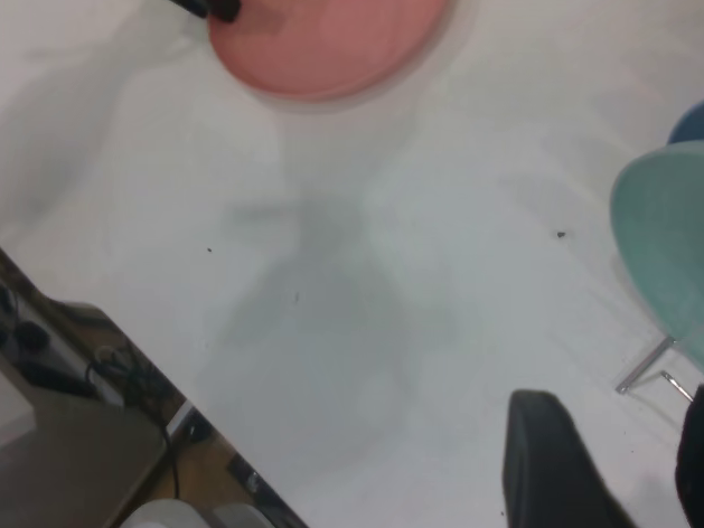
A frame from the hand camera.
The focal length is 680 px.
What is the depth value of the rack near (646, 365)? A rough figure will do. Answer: around 40 centimeters
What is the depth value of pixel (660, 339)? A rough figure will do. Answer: around 40 centimeters
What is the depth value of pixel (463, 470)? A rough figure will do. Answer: around 41 centimeters
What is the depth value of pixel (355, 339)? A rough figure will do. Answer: around 46 centimeters
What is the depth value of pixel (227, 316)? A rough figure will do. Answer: around 50 centimeters
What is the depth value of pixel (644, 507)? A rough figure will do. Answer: around 37 centimeters
